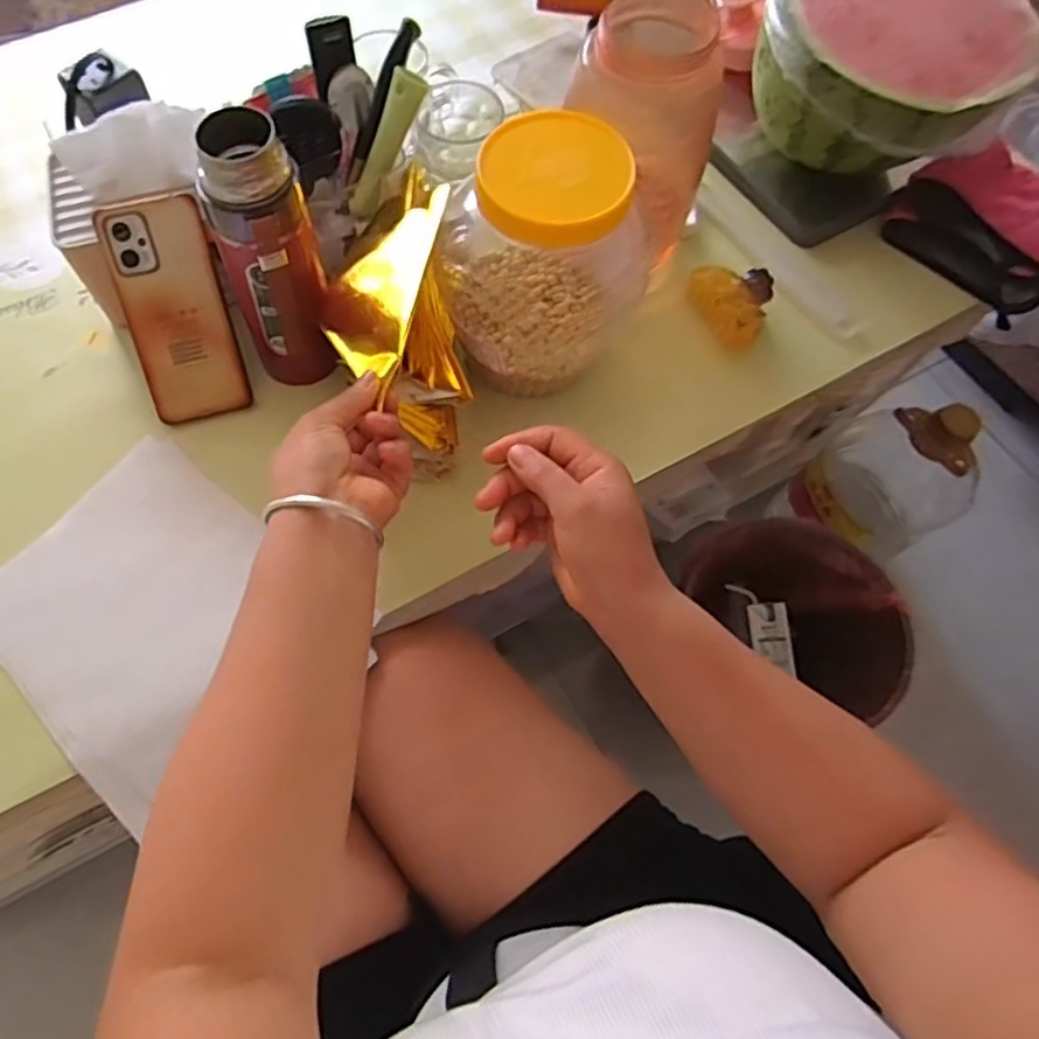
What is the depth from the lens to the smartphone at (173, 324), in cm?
55.2
